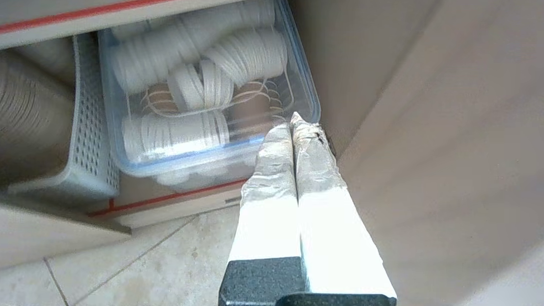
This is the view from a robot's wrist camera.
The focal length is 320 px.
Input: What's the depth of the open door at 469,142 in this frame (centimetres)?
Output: 23.0 centimetres, roughly.
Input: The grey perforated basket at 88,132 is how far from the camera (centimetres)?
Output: Approximately 53.7 centimetres.
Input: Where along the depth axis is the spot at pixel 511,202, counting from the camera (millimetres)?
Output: About 211 millimetres.
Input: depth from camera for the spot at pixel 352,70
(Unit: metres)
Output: About 0.384 metres from the camera.
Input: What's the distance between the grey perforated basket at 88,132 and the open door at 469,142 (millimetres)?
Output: The distance is about 547 millimetres.
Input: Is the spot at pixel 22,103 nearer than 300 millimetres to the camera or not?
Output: No
